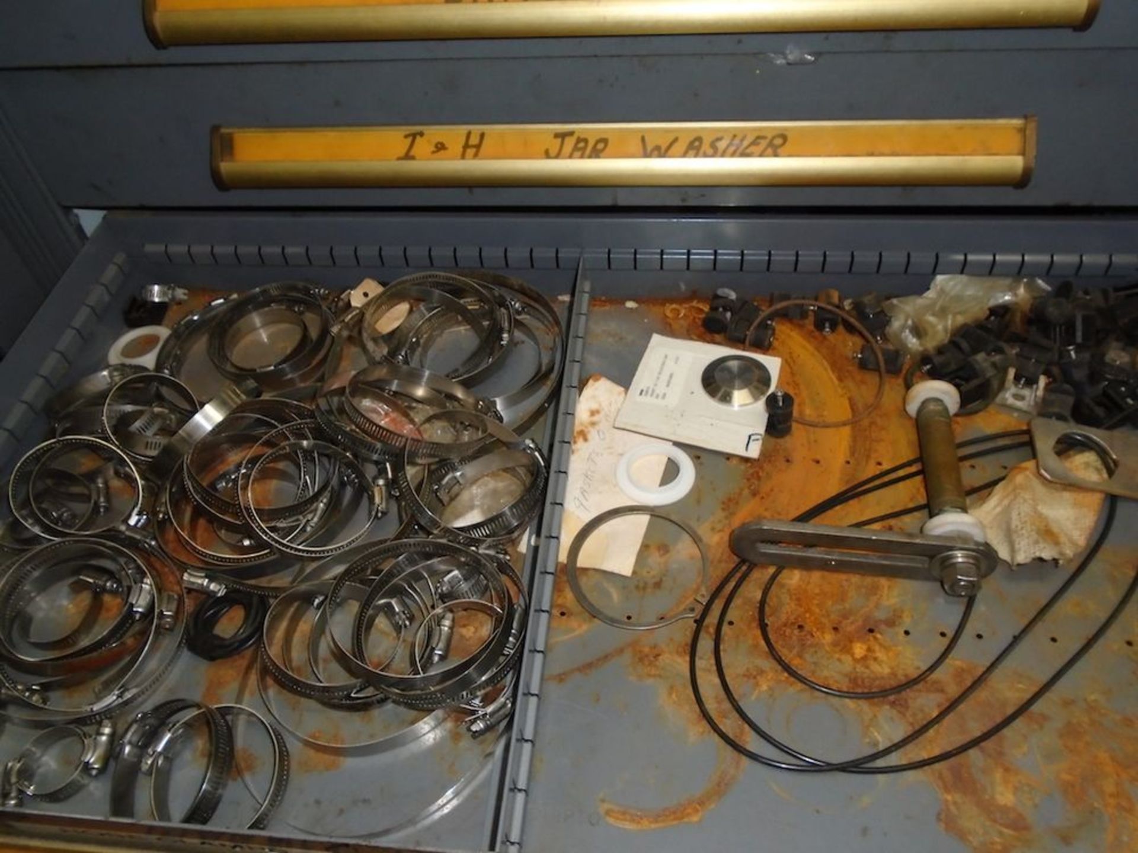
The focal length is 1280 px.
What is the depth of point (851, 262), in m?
0.851
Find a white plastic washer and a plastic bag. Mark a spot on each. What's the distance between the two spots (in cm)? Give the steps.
White plastic washer: pixel (660, 490), depth ≈ 80.5 cm
Plastic bag: pixel (953, 308), depth ≈ 85.4 cm
Gap across the image ≈ 23.2 cm
Depth gap = 85.4 - 80.5 = 4.9 cm
Straight-line distance = sqrt(gap across the image^2 + depth gap^2) = sqrt(23.2^2 + 4.9^2) = 23.7 cm
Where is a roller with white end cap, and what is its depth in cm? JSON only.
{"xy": [941, 461], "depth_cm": 76.8}
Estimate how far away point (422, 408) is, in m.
0.845
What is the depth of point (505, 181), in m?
0.817
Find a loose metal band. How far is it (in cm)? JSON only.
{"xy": [593, 605], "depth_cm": 75.9}
